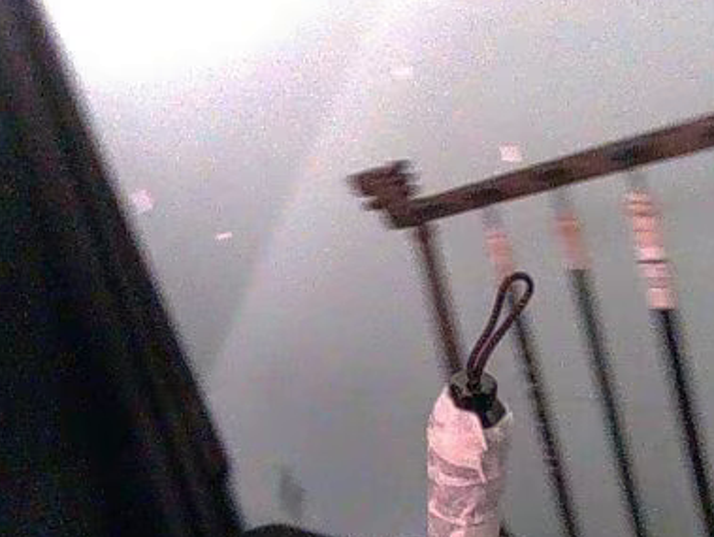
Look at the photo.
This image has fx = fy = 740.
Between point column 584, row 347 and point column 292, row 42, which is at greater depth? point column 292, row 42
Between point column 61, row 147 and point column 447, row 112, which is at greater depth? point column 61, row 147
Between point column 345, row 166 and point column 161, row 98, which is at greater depth? point column 161, row 98
depth of point column 349, row 498
(Unit: meters) A rough figure will do. Number only. 0.81
Find the real distance, not the image one, between point column 447, row 112 and point column 345, row 166. (Unit: meters) A rough figure will do. Number only. 0.13
Between point column 61, row 147 and point column 349, row 498, what's the distance, in meters? A rough figure will do. Number only. 0.60
how far apart point column 584, row 347 and point column 292, row 42
(Unit: meters) A rough figure will do. Number only. 0.37
